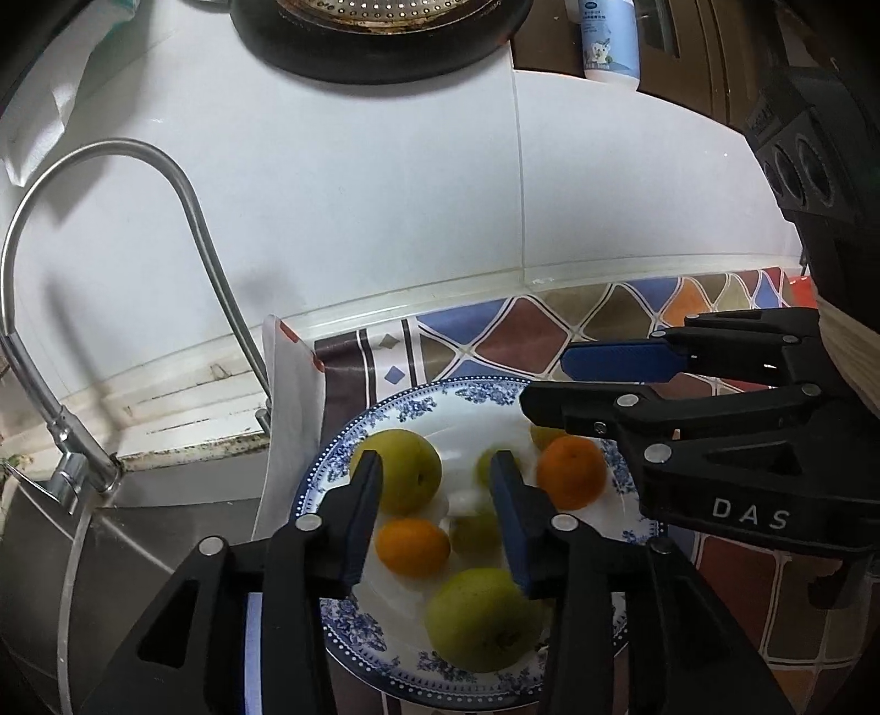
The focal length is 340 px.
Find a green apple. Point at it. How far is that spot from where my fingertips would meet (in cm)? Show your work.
Where the fingertips would meet: at (435, 461), depth ≈ 13.1 cm
Green apple: at (411, 462), depth ≈ 16.9 cm
Forward = object depth - fingertip depth = 16.9 - 13.1 = 3.8 cm
Right of the fingertips ≈ -1.3 cm
Down from the fingertips ≈ 1.1 cm
Distance = √(forward² + right² + down²) = √(3.8² + (-1.3)² + 1.1²) = 4.2 cm
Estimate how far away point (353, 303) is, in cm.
28.2
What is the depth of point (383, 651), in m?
0.116
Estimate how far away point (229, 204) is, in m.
0.203
